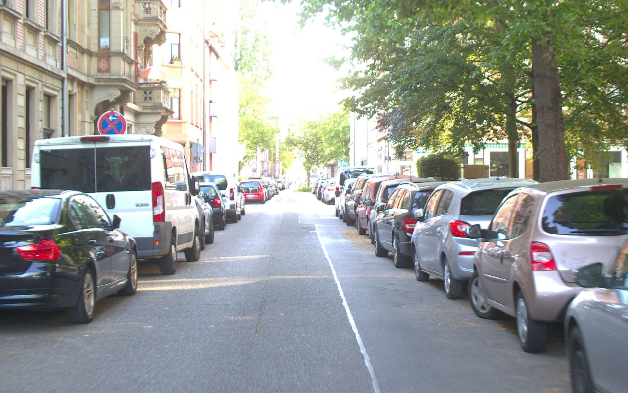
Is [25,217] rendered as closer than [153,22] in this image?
Yes

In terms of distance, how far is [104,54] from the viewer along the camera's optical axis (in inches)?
1385

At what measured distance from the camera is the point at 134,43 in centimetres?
3623

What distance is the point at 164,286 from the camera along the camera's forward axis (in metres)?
15.7

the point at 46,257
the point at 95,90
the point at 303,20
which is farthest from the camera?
the point at 95,90

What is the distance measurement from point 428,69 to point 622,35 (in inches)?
386

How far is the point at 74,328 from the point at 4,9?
46.7ft

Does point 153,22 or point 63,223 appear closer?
point 63,223

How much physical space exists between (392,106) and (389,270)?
2014cm

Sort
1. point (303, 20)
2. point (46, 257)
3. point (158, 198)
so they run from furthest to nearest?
point (303, 20) > point (158, 198) > point (46, 257)

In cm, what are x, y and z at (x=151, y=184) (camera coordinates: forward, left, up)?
(1678, 241, 12)

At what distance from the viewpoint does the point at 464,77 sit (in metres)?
35.5

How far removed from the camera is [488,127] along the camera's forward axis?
119ft

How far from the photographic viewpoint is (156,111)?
4526 centimetres

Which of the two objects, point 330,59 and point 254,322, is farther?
point 330,59

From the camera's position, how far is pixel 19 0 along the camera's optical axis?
1015 inches

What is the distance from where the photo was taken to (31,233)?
1097 centimetres

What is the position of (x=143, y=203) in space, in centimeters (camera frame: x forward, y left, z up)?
(1686, 253, -16)

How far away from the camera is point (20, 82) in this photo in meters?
25.9

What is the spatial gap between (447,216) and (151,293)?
4.03 meters

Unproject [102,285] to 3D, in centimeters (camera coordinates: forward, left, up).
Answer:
(1205, 225, -99)

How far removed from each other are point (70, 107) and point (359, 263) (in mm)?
13698

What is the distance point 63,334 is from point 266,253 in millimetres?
11152
